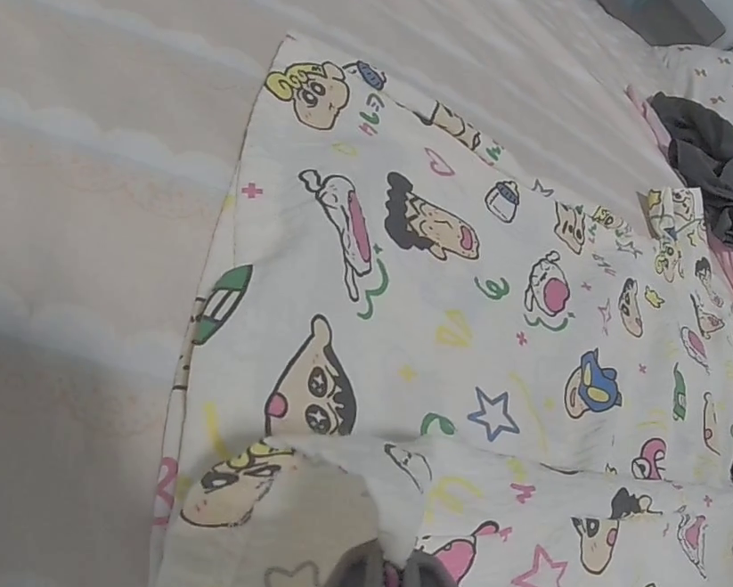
- Estimate the distance from the camera to the spot at pixel (4, 532).
- 9.3 cm.
- How far off is the spot at pixel (277, 45) from whoever took this picture?
- 23.9 cm.
- The spot at pixel (599, 575) and the spot at pixel (245, 469): which of them is farther from the lens?
- The spot at pixel (599, 575).
- Depth of the spot at pixel (683, 154) from the viewer?
- 59.6 cm.
